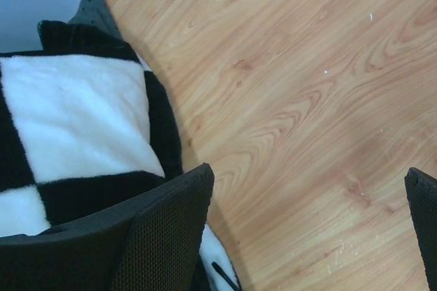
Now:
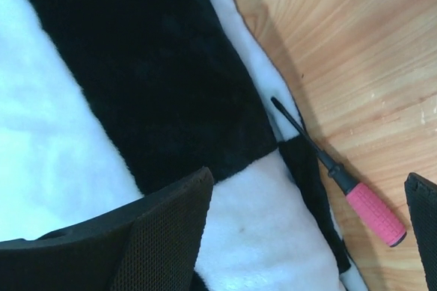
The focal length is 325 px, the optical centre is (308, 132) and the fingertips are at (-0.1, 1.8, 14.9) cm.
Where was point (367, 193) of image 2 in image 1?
out of view
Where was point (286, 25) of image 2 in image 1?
[226, 204]
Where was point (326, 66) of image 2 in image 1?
[257, 234]
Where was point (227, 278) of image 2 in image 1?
out of view
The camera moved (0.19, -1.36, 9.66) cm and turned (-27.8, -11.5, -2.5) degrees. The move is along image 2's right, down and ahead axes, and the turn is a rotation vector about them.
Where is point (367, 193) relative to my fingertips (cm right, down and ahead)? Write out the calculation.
In image 1: out of view, so can't triangulate
Depth by eye ≈ 26.2 cm
Right of the camera = (x − centre x) × depth ÷ focal length = (367 − 308) × 26.2 ÷ 325 = 4.8 cm
Down from the camera = (y − centre y) × depth ÷ focal length = (193 − 132) × 26.2 ÷ 325 = 4.9 cm
From the fingertips = (right, down, depth) − fingertips = (4.8, 4.9, 26.2) − (-0.1, 1.8, 14.9) = (4.9, 3.1, 11.3) cm
Would closing now pinch that exact spot? no
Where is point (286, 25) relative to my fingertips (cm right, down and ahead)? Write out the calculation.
In image 1: (226, 204)
Lens distortion: small
With the camera's turn undone = (226, 204) rotated by (27.8, 11.5, 2.5) degrees = (294, 41)
Disparity in y = 41 − 25 = 16 px
Pixels from centre = 41 − 132 = -91 px
Depth = (focal length × move down − pixels from centre × move ahead) ÷ disparity = (325 × (-1.36) − (-91) × 9.66) ÷ 16 = (-442 − (-879.06)) ÷ 16 = 437.06 ÷ 16 = 27.3 cm
Right of the camera = (x − centre x) × depth ÷ focal length = (286 − 308) × 27.3 ÷ 325 = -1.8 cm
Down from the camera = (y − centre y) × depth ÷ focal length = (25 − 132) × 27.3 ÷ 325 = -9.0 cm
From the fingertips = (right, down, depth) − fingertips = (-1.8, -9.0, 27.3) − (-0.1, 1.8, 14.9) = (-1.7, -10.8, 12.4) cm
Would closing now pinch that exact spot? no
